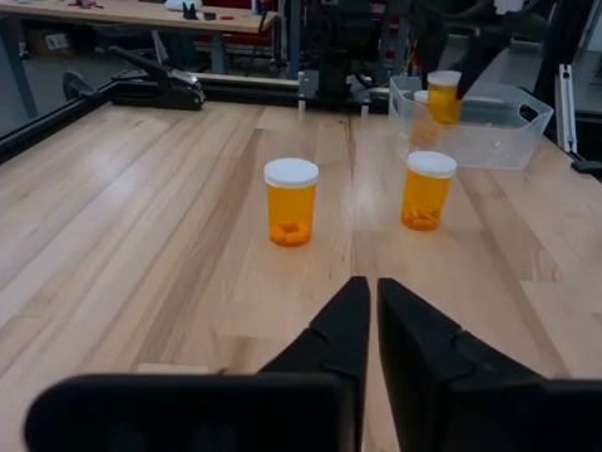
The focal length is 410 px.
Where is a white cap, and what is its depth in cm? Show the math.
Location: (290, 173)
Edge pixels: (265, 173), (317, 173)
Size in the image = 317 - 265 = 52 px
True size ≈ 4.4 cm
Depth = focal length × true size / size in the image = 410 × 4.4 / 52 = 34.7 cm
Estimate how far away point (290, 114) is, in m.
0.703
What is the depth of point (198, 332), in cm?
27.6
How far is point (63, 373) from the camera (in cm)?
24.0
